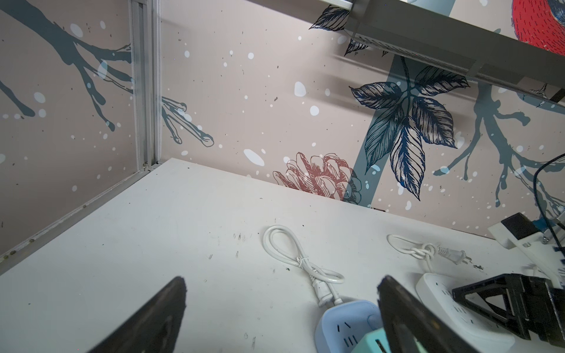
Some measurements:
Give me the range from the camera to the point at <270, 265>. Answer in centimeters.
31.6 cm
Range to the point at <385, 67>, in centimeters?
47.2 cm
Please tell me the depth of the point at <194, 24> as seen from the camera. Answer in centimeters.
43.9 cm
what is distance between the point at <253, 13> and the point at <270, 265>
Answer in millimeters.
478 mm
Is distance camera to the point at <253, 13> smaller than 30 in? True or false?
true
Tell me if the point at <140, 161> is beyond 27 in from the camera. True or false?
false
